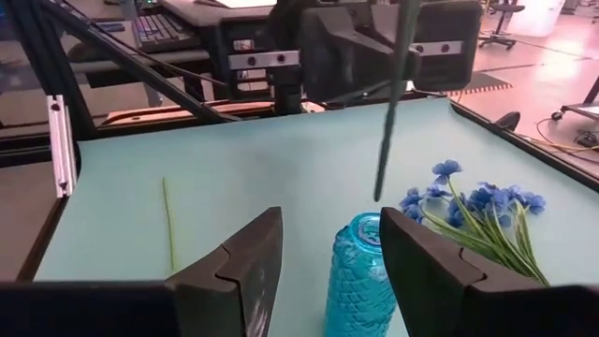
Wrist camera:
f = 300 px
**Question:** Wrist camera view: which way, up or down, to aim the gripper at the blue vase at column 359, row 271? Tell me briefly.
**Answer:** The answer is down.

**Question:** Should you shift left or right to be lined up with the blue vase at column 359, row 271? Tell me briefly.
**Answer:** The blue vase at column 359, row 271? right.

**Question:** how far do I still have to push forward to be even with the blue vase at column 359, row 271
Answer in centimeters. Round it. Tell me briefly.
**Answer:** Approx. 6 cm.

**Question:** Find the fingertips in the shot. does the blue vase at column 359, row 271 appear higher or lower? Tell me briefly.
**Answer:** In the shot, the blue vase at column 359, row 271 appears lower than the fingertips.

